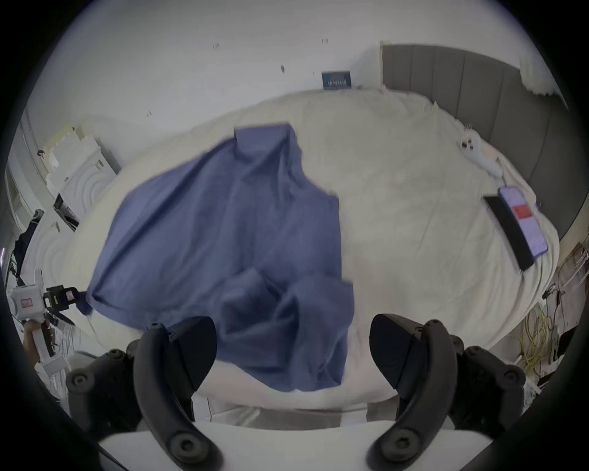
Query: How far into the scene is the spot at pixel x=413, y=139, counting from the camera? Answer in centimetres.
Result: 29 centimetres
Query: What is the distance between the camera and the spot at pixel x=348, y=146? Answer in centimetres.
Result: 31 centimetres
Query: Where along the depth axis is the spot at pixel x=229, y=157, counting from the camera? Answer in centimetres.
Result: 33 centimetres
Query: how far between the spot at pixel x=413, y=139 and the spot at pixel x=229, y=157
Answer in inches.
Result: 16 inches
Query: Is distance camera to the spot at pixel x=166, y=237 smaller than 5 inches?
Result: no
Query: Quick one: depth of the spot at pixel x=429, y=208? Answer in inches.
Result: 8 inches
